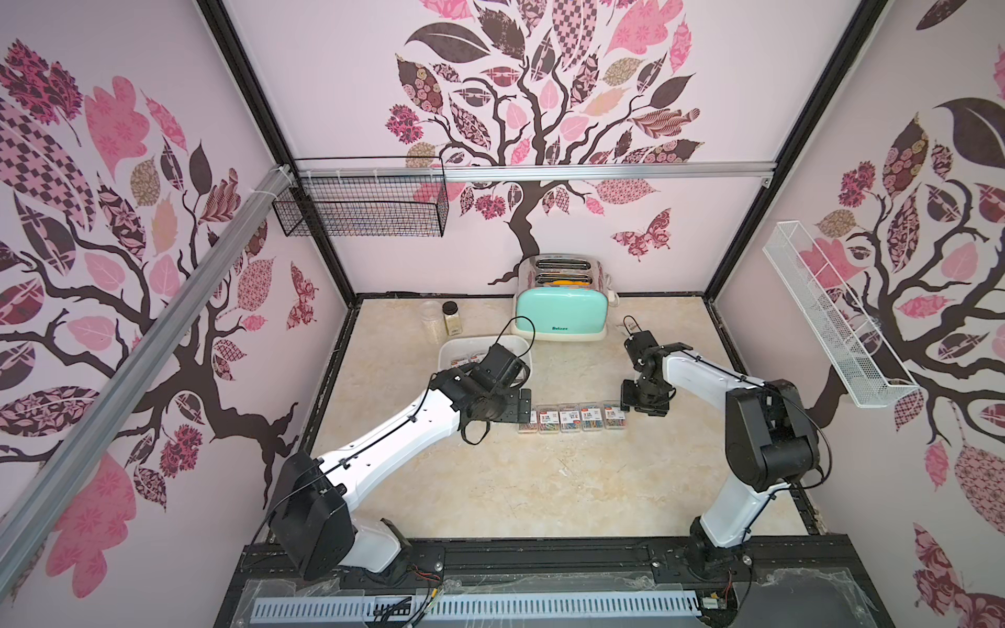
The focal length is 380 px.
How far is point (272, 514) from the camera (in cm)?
44.6
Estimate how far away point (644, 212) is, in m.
1.055
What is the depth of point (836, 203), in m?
0.792
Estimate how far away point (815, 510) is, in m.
0.863
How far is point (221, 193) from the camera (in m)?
0.728
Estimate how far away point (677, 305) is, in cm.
122.1
